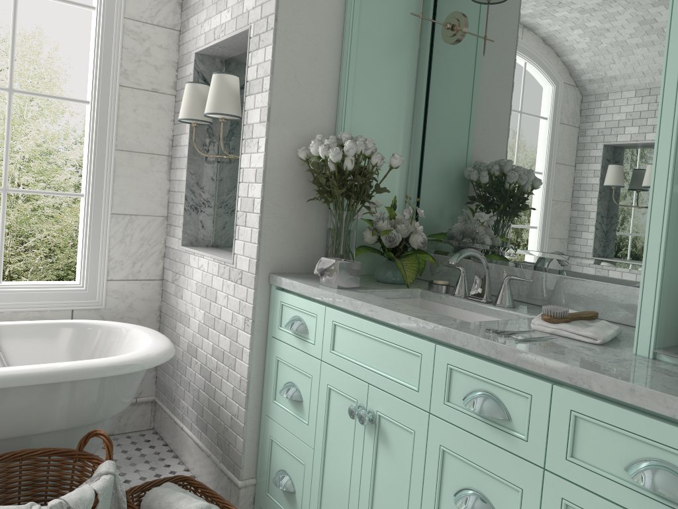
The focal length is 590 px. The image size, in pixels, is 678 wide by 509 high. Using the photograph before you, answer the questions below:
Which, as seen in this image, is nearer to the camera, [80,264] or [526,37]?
[526,37]

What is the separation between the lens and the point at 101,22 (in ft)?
10.7

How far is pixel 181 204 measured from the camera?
337cm

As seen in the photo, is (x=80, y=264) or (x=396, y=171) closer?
(x=396, y=171)

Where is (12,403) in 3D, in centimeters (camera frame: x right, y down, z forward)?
(-124, 66, 222)

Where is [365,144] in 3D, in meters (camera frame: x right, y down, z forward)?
(0.11, -0.35, 2.43)

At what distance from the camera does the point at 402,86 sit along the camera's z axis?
2.89m

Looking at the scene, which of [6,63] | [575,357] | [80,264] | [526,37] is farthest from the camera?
[6,63]

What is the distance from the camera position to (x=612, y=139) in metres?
2.08

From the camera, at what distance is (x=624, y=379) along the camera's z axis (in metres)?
1.29

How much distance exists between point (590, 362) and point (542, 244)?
94 cm

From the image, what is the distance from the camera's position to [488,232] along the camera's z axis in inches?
99.6

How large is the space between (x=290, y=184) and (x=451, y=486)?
1445 mm

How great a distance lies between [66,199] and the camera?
7920 millimetres

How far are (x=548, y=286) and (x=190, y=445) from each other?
2039 mm

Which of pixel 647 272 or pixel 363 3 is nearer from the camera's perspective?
pixel 647 272

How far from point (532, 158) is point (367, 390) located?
44.6 inches

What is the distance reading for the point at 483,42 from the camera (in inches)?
102

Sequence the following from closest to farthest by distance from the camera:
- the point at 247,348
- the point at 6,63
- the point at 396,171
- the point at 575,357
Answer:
the point at 575,357 → the point at 247,348 → the point at 396,171 → the point at 6,63

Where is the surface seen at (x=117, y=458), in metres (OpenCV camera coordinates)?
(-1.20, 1.24, 3.19)

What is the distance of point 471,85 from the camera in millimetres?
2645

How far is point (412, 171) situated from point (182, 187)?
52.7 inches

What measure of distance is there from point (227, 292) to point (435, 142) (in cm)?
123
